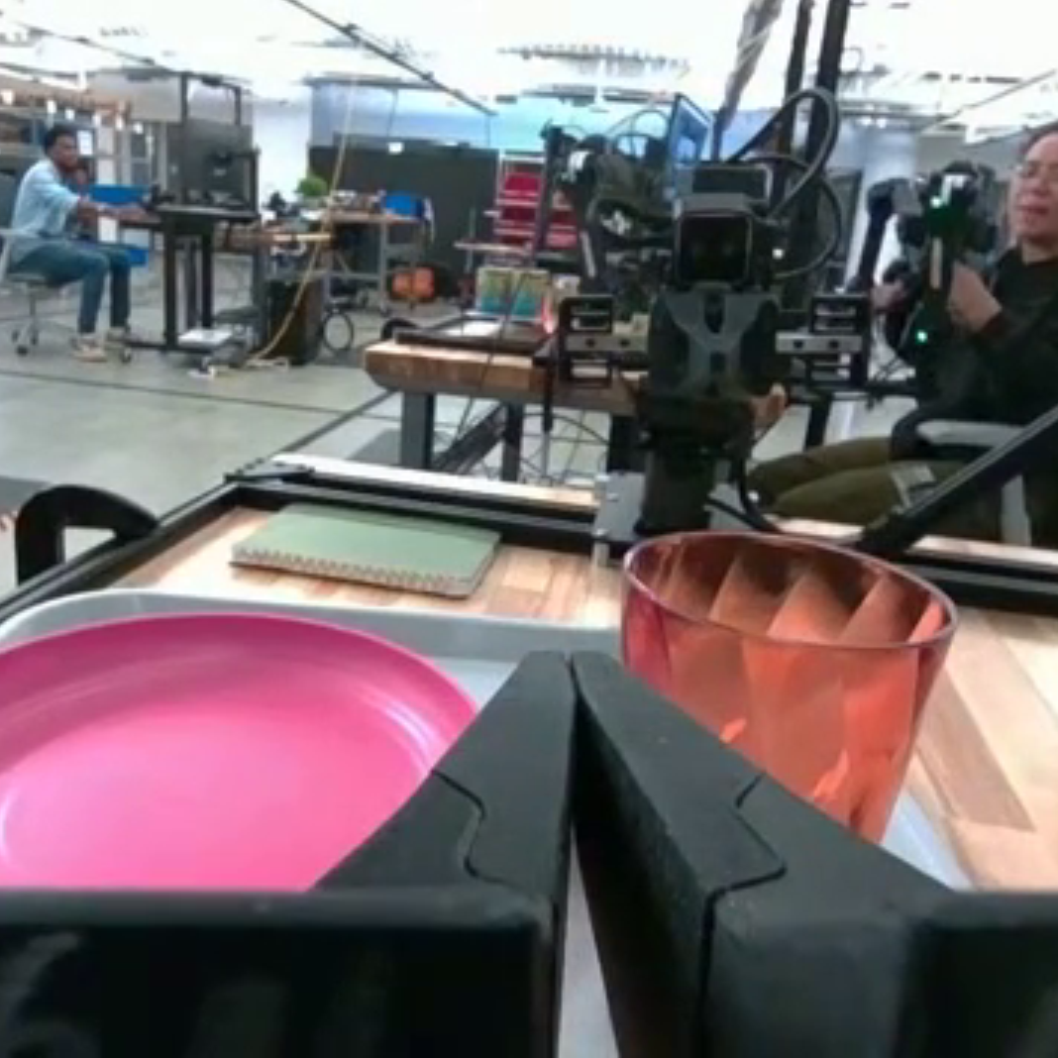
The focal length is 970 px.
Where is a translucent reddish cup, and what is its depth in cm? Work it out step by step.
Pixel: (741, 646)
Opposite edges: (623, 615), (918, 715)
Size in pixels = sqrt((918 - 623)^2 + (715 - 615)^2) = 311 px
Real size ≈ 7.8 cm
Distance = focal length * real size / size in pixels = 970 * 7.8 / 311 = 24.3 cm
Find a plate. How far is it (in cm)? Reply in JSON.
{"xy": [161, 750], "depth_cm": 44.4}
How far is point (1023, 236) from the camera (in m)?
1.864
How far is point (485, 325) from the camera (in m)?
2.167
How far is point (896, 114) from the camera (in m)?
4.391
